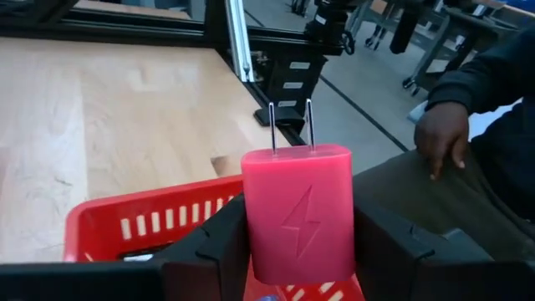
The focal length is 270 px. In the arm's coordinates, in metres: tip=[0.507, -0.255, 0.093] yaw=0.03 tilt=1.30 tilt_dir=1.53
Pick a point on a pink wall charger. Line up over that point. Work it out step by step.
Pink wall charger: at (298, 212)
Going straight down, the gripper lands at: (294, 200)
Gap right in the image ≈ -0.004 m
Gap up in the image ≈ -0.019 m
Image right, in the arm's axes = (cos(yaw), sin(yaw)) = (cos(0.03), sin(0.03)) = (1.000, 0.030)
Image up, in the arm's axes = (-sin(yaw), cos(yaw)) = (-0.030, 1.000)
Move = gap right · image right + gap up · image up = -0.004 · (1.000, 0.030) + (-0.019) · (-0.030, 1.000) = (-0.003, -0.019) m
New position = tip + move = (0.507, -0.255) + (-0.003, -0.019) = (0.504, -0.274) m
Distance to move = √((-0.003)² + (-0.019)²) = 0.019 m
Lined up already (within 0.02 m)? 0.019 < 0.02, so yes
